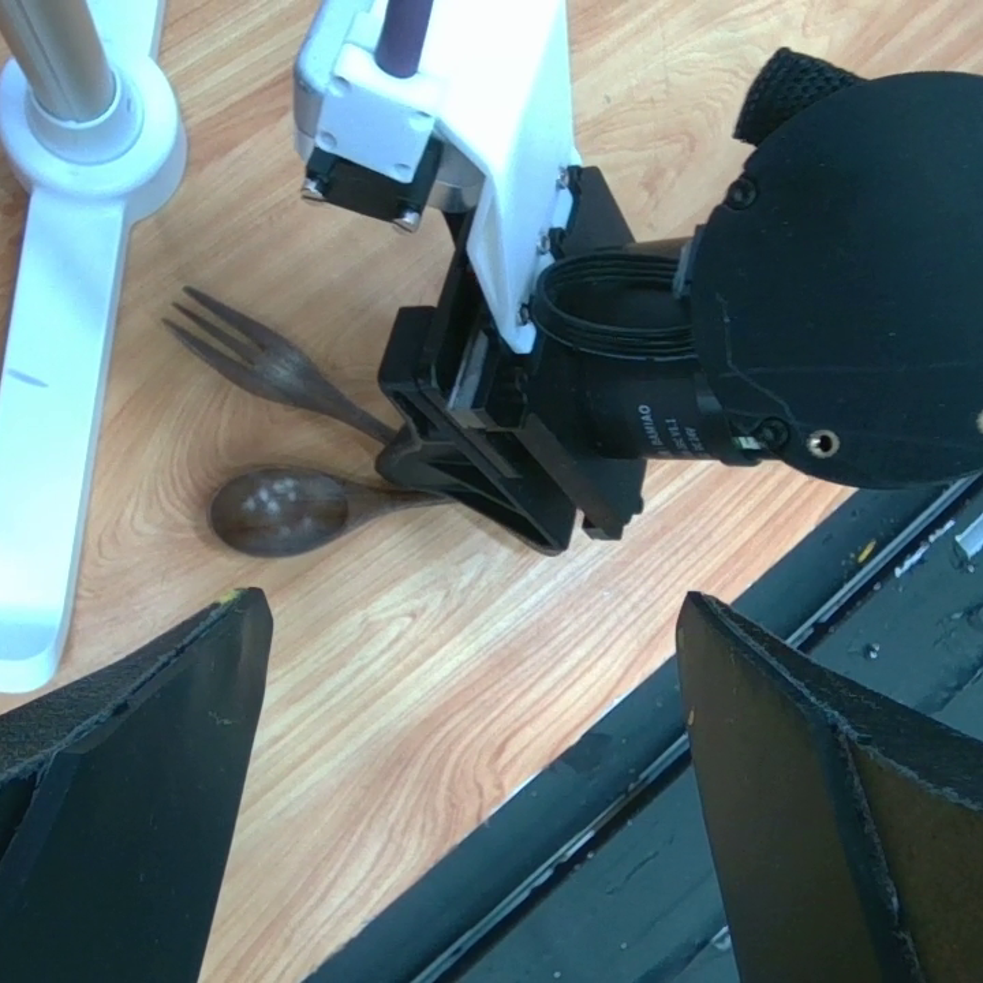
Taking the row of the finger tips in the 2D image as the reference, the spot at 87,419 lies above it.
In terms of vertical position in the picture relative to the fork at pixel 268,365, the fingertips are further down.
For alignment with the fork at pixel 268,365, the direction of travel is left.
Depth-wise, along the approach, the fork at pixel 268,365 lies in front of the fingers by 16 centimeters.
